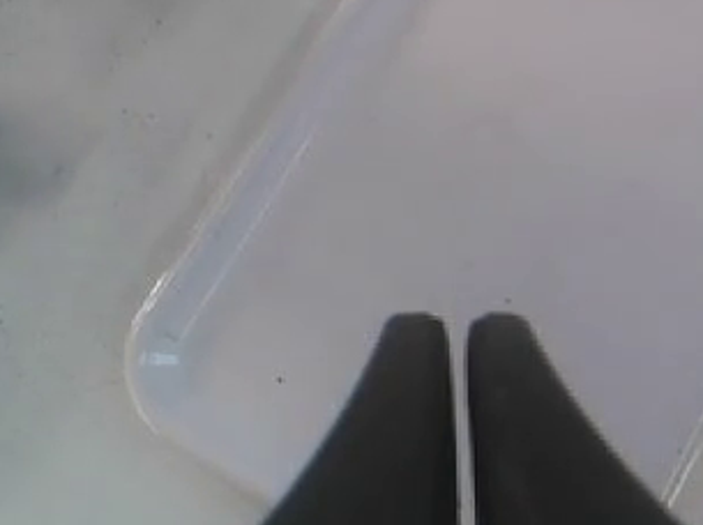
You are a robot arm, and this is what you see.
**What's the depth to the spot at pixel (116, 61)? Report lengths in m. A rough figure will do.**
It's 0.44 meters away.

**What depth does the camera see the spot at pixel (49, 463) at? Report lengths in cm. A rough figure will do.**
Roughly 40 centimeters.

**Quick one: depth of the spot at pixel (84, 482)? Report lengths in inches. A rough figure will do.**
Close to 16 inches.

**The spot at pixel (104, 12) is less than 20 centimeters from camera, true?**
no

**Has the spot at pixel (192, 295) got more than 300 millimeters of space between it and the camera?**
yes

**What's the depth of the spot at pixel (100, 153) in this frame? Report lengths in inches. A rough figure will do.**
Roughly 17 inches from the viewpoint.

